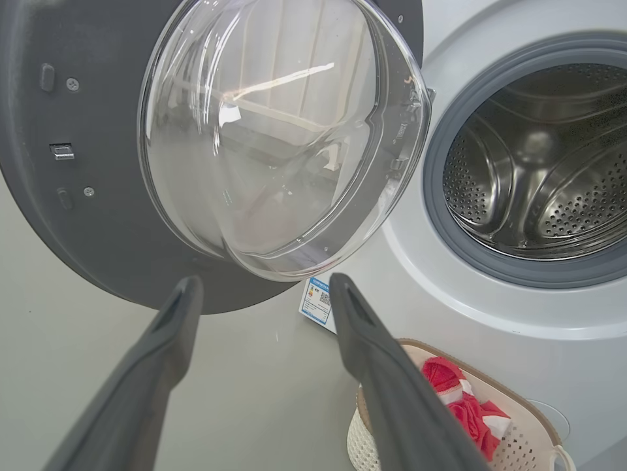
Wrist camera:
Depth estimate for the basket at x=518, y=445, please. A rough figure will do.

54 centimetres

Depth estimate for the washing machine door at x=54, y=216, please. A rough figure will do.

22 centimetres

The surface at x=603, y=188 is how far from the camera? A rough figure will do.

73 centimetres

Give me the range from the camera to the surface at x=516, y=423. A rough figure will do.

55 centimetres

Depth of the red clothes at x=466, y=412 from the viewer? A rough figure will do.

52 centimetres

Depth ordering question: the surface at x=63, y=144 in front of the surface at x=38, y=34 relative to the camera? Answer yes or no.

No

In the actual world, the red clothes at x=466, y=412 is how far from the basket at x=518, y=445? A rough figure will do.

12 centimetres

